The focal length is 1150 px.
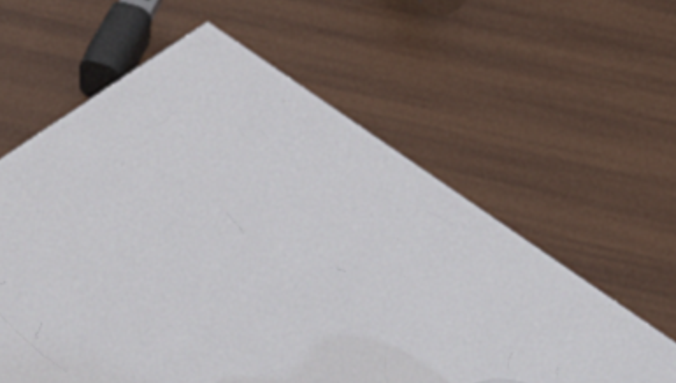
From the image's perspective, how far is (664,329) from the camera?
0.247 m

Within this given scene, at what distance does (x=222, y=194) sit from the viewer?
8.64 inches

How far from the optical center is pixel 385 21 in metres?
0.296

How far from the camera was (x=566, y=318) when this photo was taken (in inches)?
8.47

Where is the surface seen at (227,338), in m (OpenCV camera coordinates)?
(-0.019, 0.025, 0.199)

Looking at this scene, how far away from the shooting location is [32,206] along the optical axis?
209 mm

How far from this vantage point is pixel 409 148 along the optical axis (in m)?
0.268

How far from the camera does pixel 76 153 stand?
21.9 centimetres

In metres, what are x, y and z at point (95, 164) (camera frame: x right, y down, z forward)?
(-0.047, -0.005, 0.218)

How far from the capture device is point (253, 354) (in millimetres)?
198
